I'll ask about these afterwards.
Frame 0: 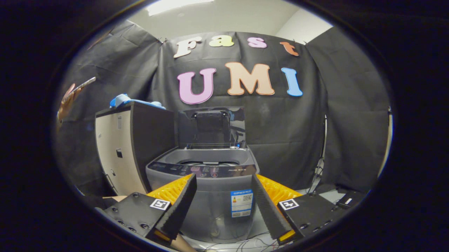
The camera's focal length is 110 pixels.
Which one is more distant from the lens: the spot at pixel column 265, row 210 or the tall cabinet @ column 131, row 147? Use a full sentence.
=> Out of the spot at pixel column 265, row 210 and the tall cabinet @ column 131, row 147, the one further from the camera is the tall cabinet @ column 131, row 147.
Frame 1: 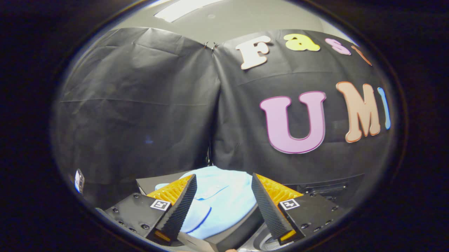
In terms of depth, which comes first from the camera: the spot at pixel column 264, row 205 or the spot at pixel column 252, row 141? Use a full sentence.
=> Between the spot at pixel column 252, row 141 and the spot at pixel column 264, row 205, the nearer to the camera turns out to be the spot at pixel column 264, row 205.
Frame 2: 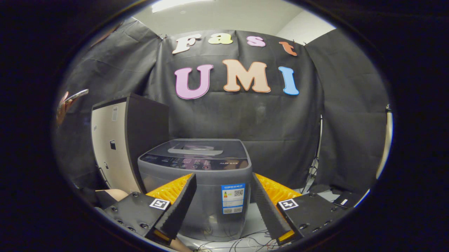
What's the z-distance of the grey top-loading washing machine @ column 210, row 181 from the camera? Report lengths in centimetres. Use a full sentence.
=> The grey top-loading washing machine @ column 210, row 181 has a depth from the camera of 25.6 centimetres.
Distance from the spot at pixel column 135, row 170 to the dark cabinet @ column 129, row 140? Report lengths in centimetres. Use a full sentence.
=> In the real scene, the dark cabinet @ column 129, row 140 and the spot at pixel column 135, row 170 are separated by 12.0 centimetres, point to point.
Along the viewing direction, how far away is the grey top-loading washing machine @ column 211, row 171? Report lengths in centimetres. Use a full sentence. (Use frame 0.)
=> The camera sees the grey top-loading washing machine @ column 211, row 171 at a depth of 30.4 centimetres.
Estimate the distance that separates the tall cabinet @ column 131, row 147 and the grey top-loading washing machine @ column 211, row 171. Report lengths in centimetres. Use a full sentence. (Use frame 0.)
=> Measured point to point, the tall cabinet @ column 131, row 147 and the grey top-loading washing machine @ column 211, row 171 are 27.0 centimetres apart.
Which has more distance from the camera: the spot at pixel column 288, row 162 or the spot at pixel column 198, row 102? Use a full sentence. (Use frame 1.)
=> Between the spot at pixel column 198, row 102 and the spot at pixel column 288, row 162, the more distant from the lens is the spot at pixel column 198, row 102.
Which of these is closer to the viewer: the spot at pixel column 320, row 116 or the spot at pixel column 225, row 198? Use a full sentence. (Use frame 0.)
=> In the depth comparison of the spot at pixel column 320, row 116 and the spot at pixel column 225, row 198, the closer one is the spot at pixel column 225, row 198.
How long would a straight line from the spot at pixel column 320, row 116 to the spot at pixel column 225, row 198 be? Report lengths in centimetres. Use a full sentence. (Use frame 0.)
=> The distance from the spot at pixel column 320, row 116 to the spot at pixel column 225, row 198 is 99.5 centimetres.
